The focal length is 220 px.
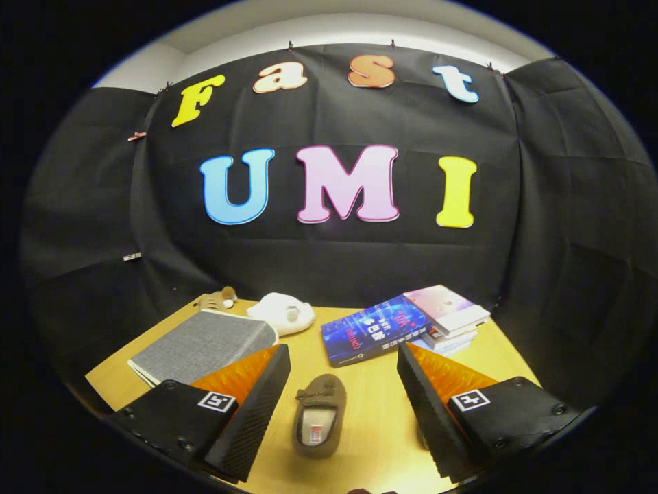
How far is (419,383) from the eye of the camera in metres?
0.084

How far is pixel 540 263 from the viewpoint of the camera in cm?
61.4

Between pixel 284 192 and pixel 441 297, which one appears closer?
pixel 441 297

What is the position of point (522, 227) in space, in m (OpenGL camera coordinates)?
(0.846, 0.113, -0.717)

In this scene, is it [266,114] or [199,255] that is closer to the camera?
[266,114]

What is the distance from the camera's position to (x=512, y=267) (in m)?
0.783

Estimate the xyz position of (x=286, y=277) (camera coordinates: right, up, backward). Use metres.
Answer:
(-0.173, -0.140, -0.895)

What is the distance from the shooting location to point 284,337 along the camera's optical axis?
24.52 inches

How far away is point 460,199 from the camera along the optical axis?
0.757 meters

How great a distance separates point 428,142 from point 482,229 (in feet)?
1.518

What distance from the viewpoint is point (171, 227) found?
3.019ft

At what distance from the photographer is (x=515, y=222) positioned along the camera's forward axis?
0.747 meters

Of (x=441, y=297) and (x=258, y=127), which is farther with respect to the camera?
(x=258, y=127)

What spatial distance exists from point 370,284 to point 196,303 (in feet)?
2.555

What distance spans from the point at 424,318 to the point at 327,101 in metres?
0.936

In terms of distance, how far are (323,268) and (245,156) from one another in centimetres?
61.7

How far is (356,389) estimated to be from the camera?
0.394 meters

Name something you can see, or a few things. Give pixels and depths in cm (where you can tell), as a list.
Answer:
- blue book (369, 331): 52.5 cm
- wooden table (376, 425)
- small tan toy (218, 299): 80.6 cm
